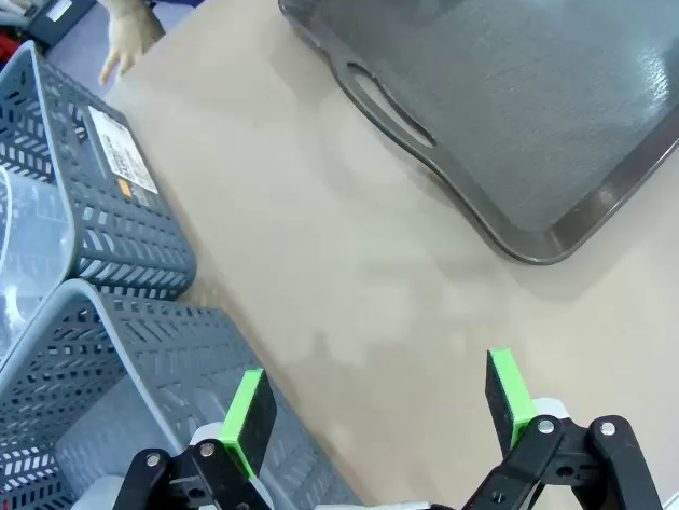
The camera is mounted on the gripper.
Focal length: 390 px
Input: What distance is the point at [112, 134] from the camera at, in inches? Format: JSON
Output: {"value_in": 10.5}
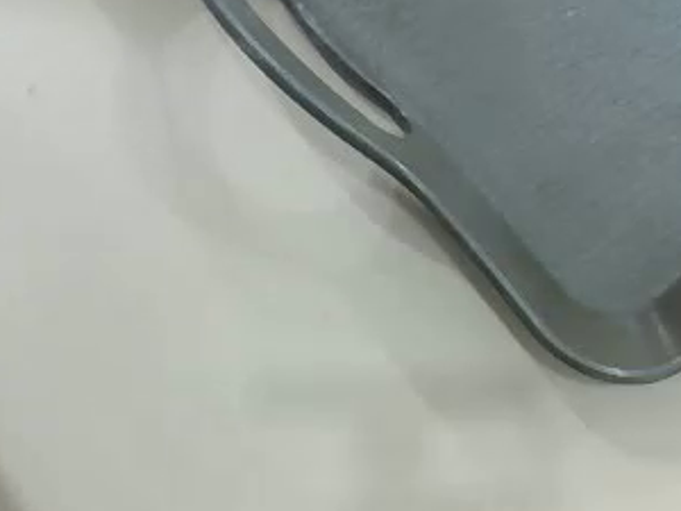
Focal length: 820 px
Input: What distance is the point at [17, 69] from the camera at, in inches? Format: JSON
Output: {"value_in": 11.0}
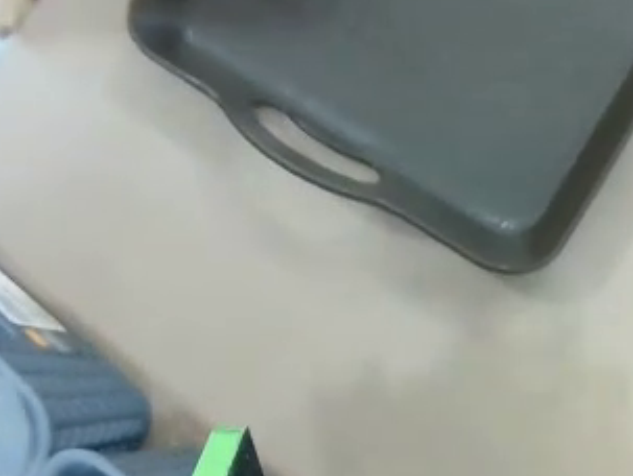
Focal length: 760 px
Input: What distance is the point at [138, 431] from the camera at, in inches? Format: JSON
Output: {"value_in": 16.4}
